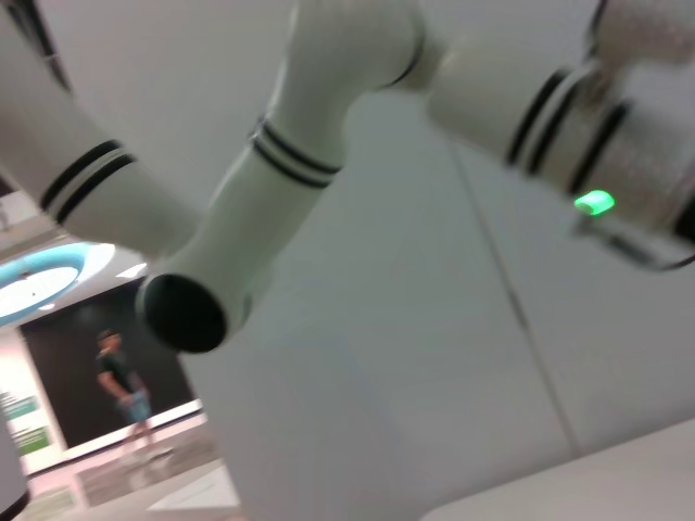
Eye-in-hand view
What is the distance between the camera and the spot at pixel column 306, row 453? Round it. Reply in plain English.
Roughly 79 cm from the viewpoint.
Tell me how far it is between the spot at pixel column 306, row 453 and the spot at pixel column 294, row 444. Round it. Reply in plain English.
Looks like 2 cm.
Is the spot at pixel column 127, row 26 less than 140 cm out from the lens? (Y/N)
Y
